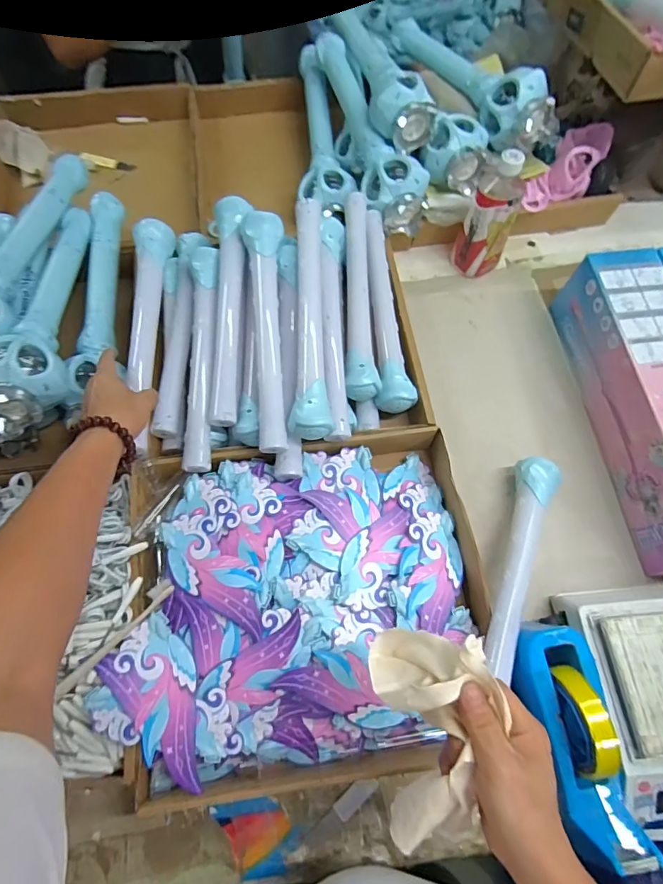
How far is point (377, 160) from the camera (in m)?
0.687
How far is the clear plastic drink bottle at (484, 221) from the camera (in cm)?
67.7
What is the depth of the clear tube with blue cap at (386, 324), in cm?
63.8
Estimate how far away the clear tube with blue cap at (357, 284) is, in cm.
63.4
